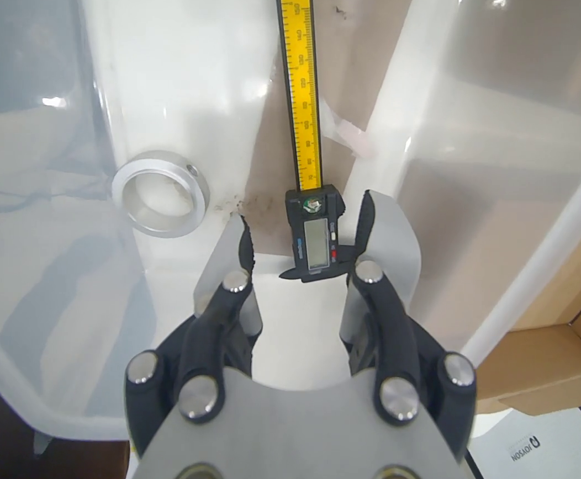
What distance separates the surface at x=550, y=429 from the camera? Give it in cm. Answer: I'd say 187.7 cm.
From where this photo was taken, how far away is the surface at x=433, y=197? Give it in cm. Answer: Estimated at 14.0 cm.
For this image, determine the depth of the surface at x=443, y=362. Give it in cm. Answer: Depth: 6.9 cm.
